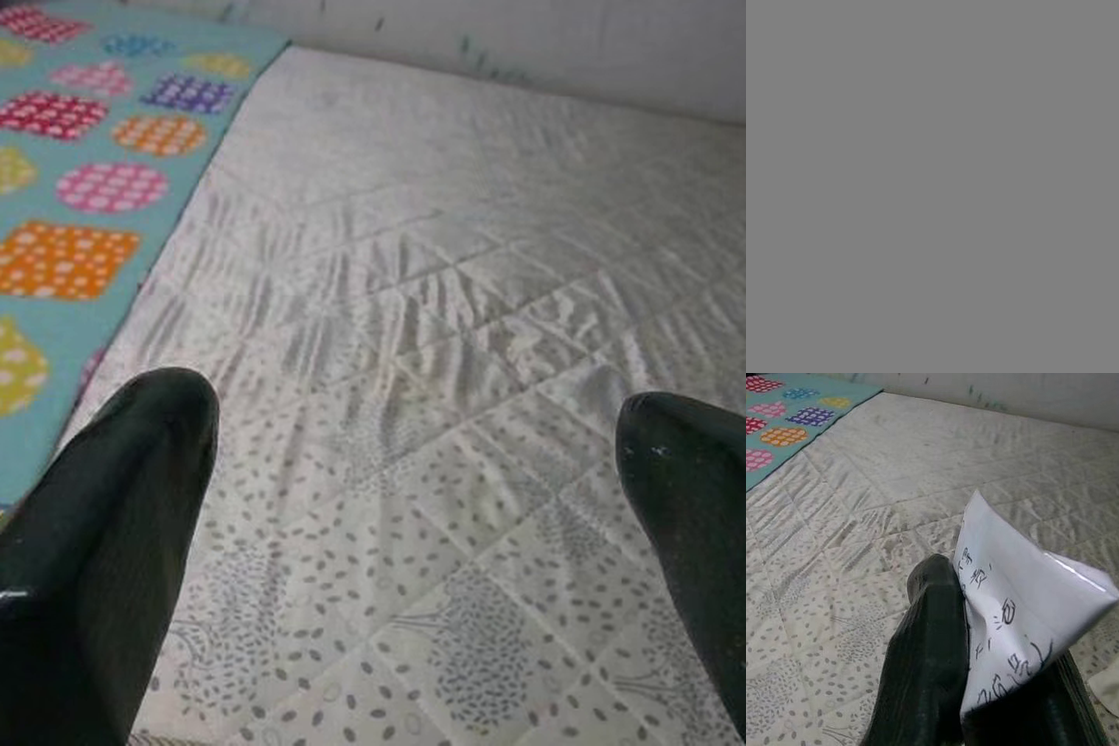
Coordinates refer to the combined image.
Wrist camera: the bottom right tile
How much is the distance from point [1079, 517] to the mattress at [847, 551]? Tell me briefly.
Looks like 553 millimeters.
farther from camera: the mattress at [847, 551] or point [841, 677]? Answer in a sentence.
I'd go with the mattress at [847, 551].
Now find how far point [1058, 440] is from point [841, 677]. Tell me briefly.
approx 1072 millimeters
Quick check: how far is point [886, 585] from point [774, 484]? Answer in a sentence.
I get 431 millimeters.
